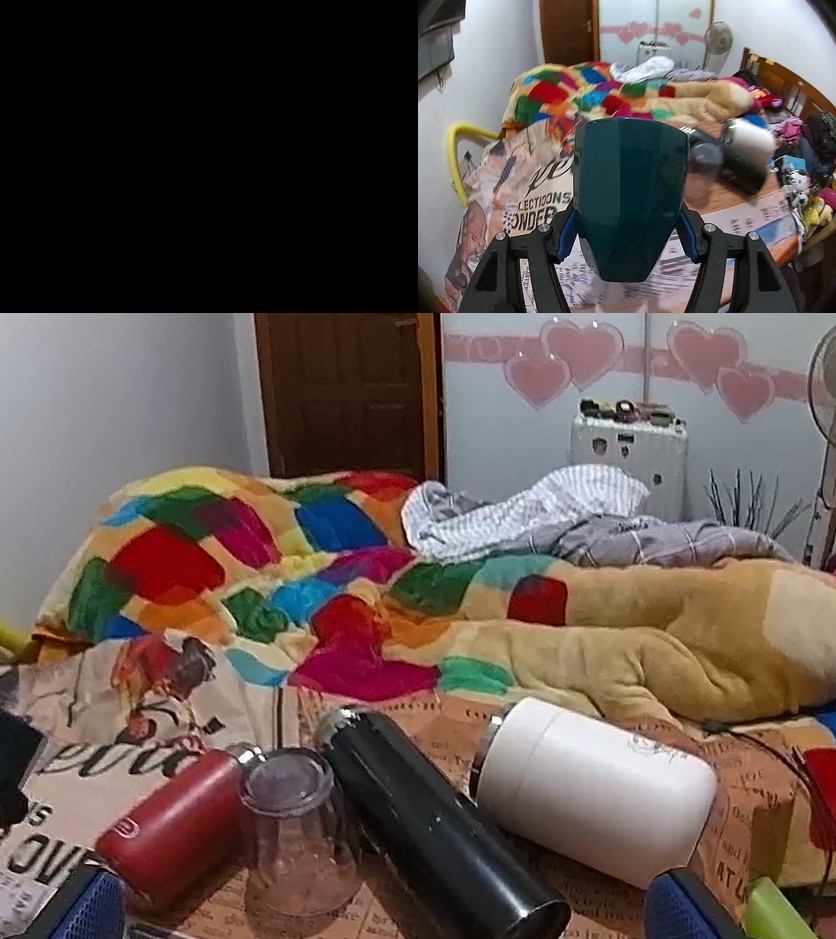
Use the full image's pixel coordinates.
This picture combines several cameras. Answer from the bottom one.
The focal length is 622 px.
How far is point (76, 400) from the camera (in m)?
1.634
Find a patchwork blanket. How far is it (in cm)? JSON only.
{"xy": [299, 581], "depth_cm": 96.2}
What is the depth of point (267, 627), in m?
0.864
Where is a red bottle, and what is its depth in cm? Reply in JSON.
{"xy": [172, 831], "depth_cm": 34.9}
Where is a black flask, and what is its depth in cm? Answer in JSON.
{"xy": [448, 841], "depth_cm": 31.7}
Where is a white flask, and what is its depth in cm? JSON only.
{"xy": [599, 786], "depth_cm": 32.1}
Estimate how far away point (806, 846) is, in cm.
47.3
